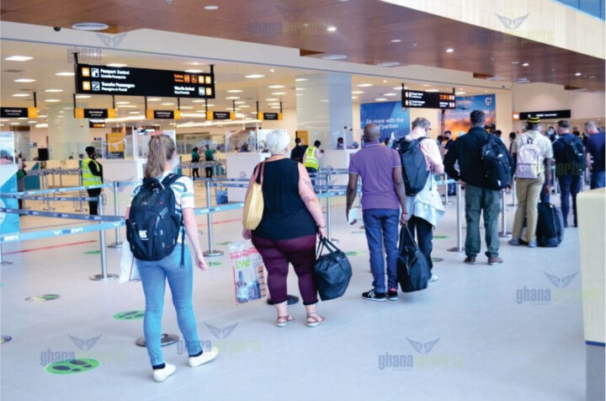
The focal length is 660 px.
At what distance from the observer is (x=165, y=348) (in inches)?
192

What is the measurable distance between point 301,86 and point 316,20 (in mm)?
9957

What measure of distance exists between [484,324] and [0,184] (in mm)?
7927

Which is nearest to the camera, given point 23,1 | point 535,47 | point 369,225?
point 369,225

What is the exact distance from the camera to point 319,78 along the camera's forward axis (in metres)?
18.7

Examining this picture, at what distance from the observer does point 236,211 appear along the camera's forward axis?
14898mm

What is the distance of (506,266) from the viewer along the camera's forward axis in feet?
24.2

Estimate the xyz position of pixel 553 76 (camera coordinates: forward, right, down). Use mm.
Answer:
(19344, 7373, -3655)

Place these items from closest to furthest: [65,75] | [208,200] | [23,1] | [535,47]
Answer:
1. [23,1]
2. [208,200]
3. [535,47]
4. [65,75]

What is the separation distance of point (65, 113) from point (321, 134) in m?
12.7

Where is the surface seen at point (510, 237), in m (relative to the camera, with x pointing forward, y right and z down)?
(9.45, 2.98, 0.53)

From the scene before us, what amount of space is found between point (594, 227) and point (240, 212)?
38.6ft

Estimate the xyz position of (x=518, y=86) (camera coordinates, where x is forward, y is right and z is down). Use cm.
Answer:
(3041, 999, -528)

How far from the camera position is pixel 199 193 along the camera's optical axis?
21219 mm

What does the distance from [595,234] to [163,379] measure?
2708 mm

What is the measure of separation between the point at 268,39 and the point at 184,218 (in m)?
6.87

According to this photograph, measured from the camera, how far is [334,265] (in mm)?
5141

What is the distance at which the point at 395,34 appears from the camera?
10.4 meters

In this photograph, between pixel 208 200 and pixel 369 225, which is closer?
pixel 369 225

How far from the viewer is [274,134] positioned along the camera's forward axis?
16.7 feet

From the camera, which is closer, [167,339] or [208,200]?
[167,339]

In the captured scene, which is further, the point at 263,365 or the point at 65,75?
the point at 65,75

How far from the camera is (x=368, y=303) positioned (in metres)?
5.97
